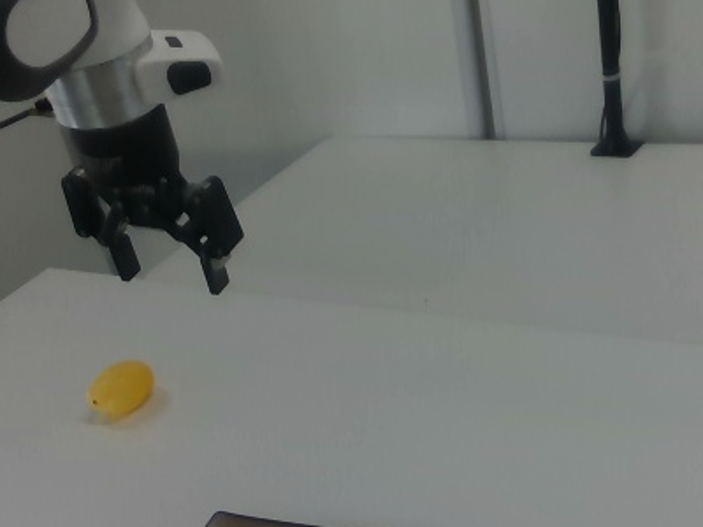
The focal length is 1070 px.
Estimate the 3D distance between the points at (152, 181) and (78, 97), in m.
0.09
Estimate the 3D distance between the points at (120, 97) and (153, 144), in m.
0.05
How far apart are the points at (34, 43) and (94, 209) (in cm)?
25.5
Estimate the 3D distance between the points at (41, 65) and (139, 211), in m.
0.20
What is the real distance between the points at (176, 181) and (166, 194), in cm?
1.3
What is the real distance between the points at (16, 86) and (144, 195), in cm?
18.2
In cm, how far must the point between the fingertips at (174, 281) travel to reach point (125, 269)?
4.5
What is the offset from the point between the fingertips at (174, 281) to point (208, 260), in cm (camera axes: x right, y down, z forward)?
3.7, -1.4, -4.6
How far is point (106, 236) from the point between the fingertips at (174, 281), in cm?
6.9
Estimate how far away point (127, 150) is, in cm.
80.2
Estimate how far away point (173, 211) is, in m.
0.85
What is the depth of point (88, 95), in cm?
76.4
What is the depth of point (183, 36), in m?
0.82
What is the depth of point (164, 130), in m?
0.82
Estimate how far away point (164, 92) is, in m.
0.79
